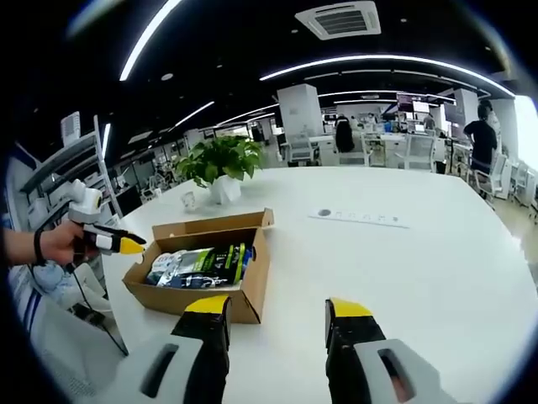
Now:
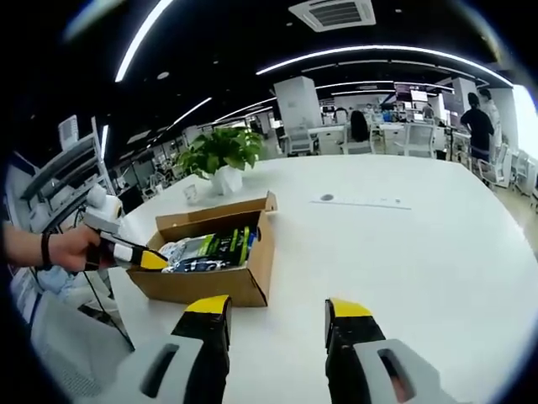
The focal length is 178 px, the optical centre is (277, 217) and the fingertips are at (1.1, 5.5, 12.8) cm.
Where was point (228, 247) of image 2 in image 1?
[223, 263]
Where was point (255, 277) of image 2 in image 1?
[249, 298]
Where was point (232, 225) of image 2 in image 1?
[228, 240]
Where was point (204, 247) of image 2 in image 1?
[200, 262]
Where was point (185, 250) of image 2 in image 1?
[181, 263]
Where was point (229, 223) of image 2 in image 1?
[225, 237]
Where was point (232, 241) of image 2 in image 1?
[227, 258]
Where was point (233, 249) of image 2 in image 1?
[228, 266]
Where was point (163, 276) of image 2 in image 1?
[158, 289]
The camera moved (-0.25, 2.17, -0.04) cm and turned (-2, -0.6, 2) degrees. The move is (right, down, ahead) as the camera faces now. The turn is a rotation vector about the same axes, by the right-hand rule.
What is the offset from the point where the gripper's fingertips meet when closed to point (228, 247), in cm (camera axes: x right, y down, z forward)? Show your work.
Match in image 1: (223, 263)
Lens distortion: too large to triangulate
Depth ≈ 29.7 cm
Right of the camera ≈ -8.6 cm
Down from the camera ≈ 5.2 cm
From the fingertips = (right, down, depth) - fingertips = (-8.6, 5.2, 29.7) - (1.1, 5.5, 12.8) = (-9.7, -0.3, 16.9) cm
If I closed now, would that point be between the fingertips? no
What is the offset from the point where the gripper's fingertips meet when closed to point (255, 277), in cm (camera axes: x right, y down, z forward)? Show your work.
Match in image 1: (249, 298)
Lens distortion: too large to triangulate
Depth ≈ 22.3 cm
Right of the camera ≈ -2.9 cm
Down from the camera ≈ 7.9 cm
From the fingertips = (right, down, depth) - fingertips = (-2.9, 7.9, 22.3) - (1.1, 5.5, 12.8) = (-4.0, 2.4, 9.5) cm
If I closed now, would that point be between the fingertips? no
